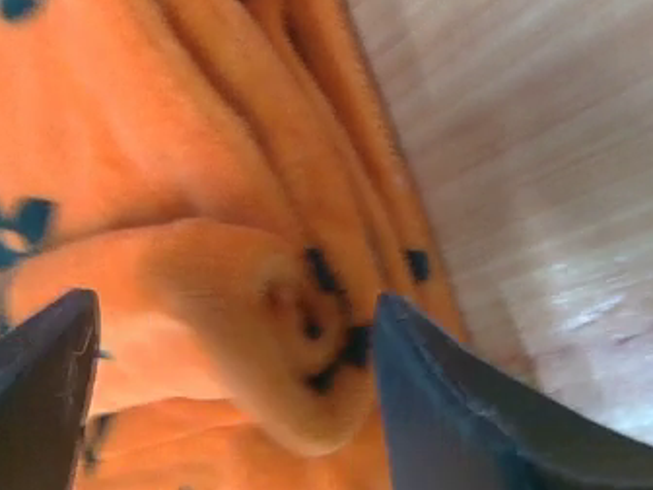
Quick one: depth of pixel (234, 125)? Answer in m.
0.162 m

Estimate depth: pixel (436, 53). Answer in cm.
17.9 cm

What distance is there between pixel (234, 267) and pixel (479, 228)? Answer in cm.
5.9 cm

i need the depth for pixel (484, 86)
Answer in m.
0.172 m

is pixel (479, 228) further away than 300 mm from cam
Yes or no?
no

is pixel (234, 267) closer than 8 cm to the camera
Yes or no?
no

